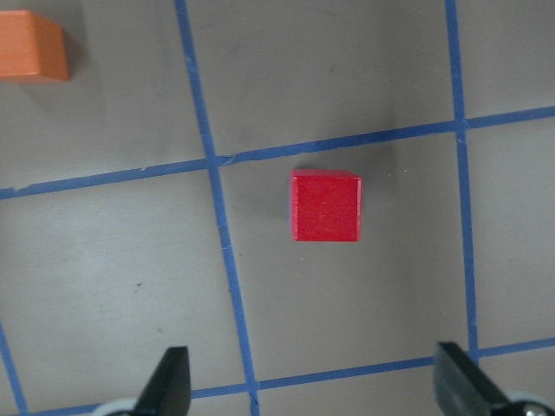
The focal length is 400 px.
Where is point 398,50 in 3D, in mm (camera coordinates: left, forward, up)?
(-117, 395, 154)

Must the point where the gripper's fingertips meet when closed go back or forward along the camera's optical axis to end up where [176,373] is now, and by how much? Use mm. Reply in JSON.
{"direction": "back", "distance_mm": 32}

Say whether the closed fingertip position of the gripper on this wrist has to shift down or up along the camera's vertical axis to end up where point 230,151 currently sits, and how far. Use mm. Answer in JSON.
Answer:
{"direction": "up", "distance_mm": 115}

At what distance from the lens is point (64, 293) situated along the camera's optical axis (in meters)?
0.434

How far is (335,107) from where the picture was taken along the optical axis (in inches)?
15.88

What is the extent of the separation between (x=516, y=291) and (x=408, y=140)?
20.5 centimetres

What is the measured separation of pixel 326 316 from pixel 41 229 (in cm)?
31.7

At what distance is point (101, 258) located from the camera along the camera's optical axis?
428 mm

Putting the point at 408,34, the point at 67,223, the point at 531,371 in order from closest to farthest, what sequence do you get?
the point at 408,34 → the point at 67,223 → the point at 531,371

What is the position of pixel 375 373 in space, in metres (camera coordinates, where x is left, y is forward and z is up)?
(-0.107, 0.451, -0.186)

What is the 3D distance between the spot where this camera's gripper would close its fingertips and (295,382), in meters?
0.323

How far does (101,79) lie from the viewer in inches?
15.48

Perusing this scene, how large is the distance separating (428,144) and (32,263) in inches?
17.04

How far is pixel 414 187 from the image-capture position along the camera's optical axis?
416 millimetres

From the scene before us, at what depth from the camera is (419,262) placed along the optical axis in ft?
1.409

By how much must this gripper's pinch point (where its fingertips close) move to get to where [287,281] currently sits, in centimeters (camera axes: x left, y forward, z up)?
(0.3, 27.3, -2.1)

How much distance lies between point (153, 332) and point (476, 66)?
0.434 meters

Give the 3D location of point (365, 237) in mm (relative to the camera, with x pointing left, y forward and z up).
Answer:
(-91, 424, -30)

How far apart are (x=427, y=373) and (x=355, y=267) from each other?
15.0cm

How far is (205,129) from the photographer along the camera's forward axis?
40.6cm

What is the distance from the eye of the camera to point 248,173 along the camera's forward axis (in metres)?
0.414

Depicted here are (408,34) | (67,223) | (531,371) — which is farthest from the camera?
(531,371)

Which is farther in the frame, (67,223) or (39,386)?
(39,386)

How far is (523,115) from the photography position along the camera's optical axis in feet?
1.322

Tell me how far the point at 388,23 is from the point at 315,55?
76 millimetres

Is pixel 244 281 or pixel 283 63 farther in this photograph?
pixel 244 281
